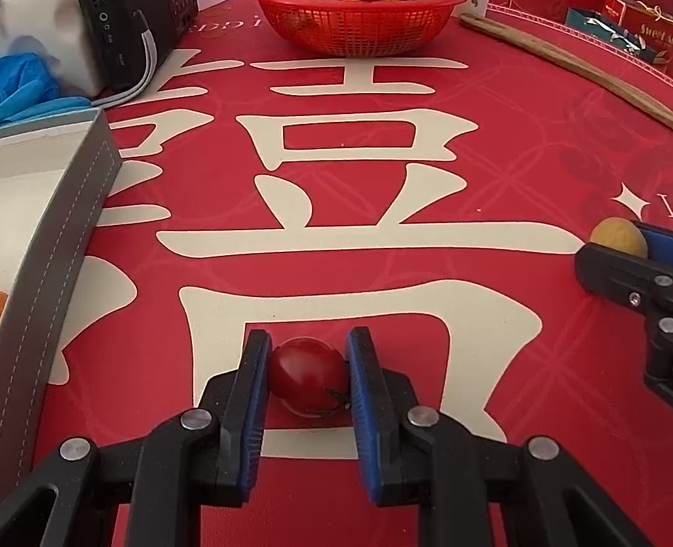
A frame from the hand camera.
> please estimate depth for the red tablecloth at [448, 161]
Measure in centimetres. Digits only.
19
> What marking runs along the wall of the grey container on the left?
A line of pale stitching
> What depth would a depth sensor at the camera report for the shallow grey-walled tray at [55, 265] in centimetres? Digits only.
13
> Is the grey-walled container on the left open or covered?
The container is open at the top.
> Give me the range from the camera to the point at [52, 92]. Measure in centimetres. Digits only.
20
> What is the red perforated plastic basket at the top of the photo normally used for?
It is normally used for holding, rinsing or draining food such as fruit and vegetables.
